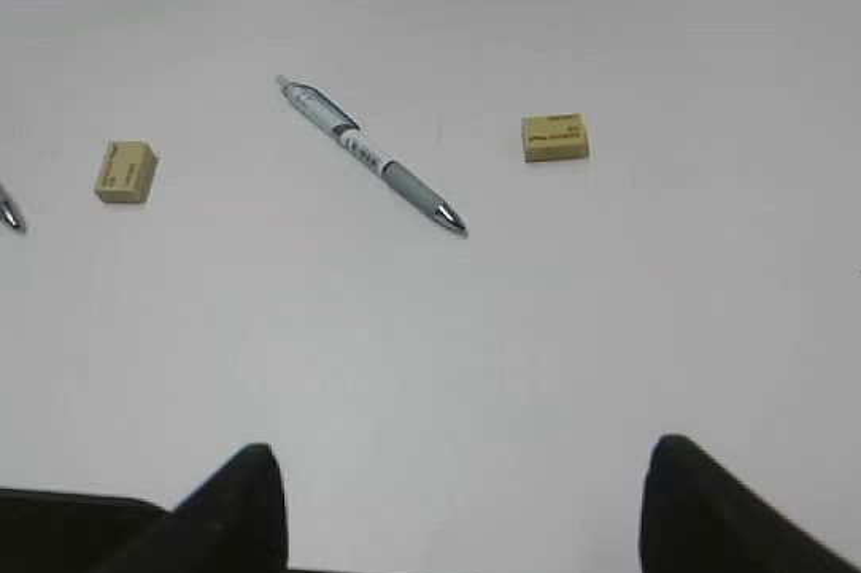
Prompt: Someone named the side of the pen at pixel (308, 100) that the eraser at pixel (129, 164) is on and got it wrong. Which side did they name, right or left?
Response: right

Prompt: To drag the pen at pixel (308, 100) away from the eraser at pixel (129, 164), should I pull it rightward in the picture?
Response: yes

